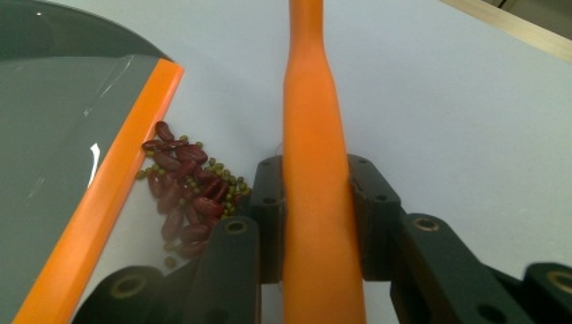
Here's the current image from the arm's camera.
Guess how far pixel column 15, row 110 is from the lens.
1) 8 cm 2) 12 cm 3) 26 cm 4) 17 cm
4) 17 cm
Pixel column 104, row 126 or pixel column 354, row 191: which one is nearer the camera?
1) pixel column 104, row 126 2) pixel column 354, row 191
2) pixel column 354, row 191
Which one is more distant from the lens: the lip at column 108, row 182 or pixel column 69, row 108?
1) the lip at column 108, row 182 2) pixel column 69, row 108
2) pixel column 69, row 108
